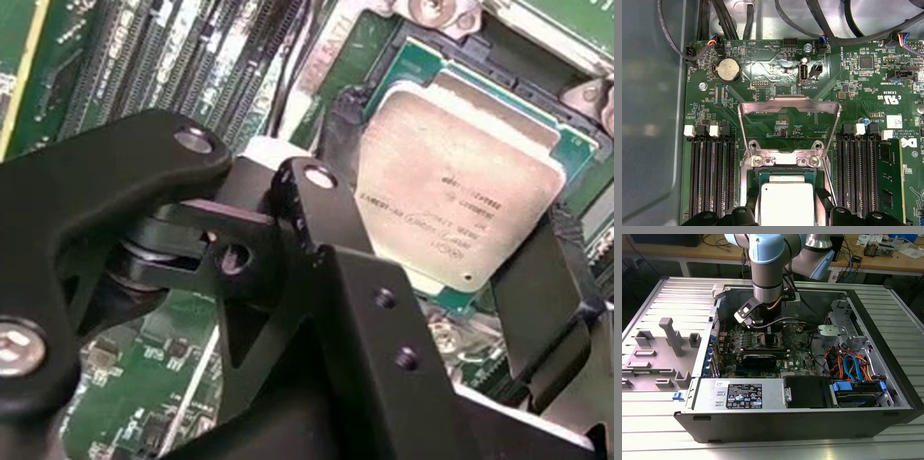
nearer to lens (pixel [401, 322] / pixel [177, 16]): Pixel [401, 322]
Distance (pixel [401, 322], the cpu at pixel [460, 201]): 0.07 metres
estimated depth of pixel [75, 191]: 0.09 metres
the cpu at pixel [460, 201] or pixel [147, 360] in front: The cpu at pixel [460, 201]
